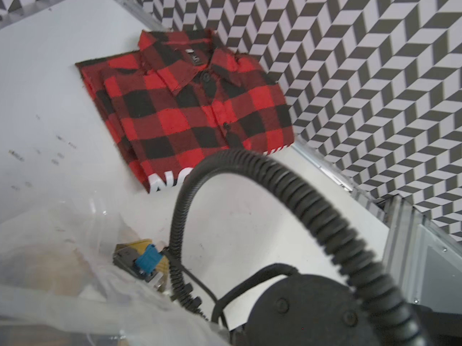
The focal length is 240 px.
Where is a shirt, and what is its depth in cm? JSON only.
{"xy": [186, 99], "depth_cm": 36.4}
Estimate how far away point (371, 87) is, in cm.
39.5
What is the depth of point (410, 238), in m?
0.465
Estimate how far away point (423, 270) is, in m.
0.445
